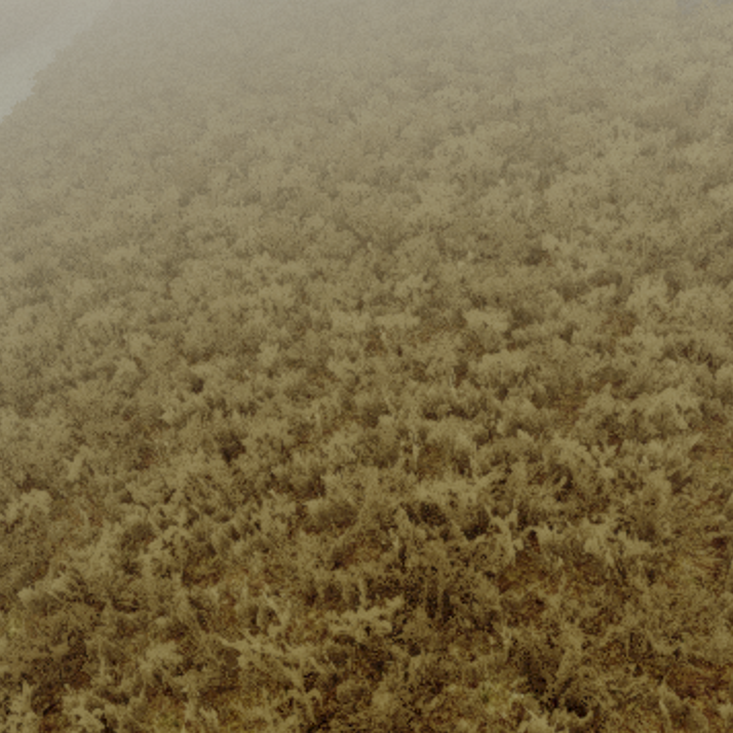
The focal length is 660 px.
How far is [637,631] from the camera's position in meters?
4.94

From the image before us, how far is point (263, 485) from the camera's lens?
659cm

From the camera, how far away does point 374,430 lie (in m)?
6.88

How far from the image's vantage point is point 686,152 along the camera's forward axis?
9636 mm

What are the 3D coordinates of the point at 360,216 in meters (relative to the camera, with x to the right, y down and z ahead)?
(-0.15, -2.41, 10.41)

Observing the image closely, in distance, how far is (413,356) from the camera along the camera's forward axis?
288 inches

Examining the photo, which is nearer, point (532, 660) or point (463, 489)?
point (532, 660)

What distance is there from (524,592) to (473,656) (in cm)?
68

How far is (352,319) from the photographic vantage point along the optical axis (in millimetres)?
7988

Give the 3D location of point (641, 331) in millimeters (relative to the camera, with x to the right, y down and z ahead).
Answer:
(2789, -390, 7231)

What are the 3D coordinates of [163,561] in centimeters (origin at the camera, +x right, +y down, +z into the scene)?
(-183, 172, 577)

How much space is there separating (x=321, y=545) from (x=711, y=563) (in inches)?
122

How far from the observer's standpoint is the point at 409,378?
7.06 meters

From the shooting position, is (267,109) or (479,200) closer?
(479,200)

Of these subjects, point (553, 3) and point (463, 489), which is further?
point (553, 3)

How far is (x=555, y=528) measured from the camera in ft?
18.1

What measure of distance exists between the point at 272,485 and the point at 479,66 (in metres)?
12.0

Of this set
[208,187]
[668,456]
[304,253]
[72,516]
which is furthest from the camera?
[208,187]

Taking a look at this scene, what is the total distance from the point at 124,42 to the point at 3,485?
26.4 metres

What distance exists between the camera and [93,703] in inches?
199

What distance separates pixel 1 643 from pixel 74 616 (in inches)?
27.5

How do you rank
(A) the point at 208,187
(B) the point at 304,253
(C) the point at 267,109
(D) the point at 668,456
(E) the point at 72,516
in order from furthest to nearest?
(C) the point at 267,109 → (A) the point at 208,187 → (B) the point at 304,253 → (E) the point at 72,516 → (D) the point at 668,456

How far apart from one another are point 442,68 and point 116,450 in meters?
12.2
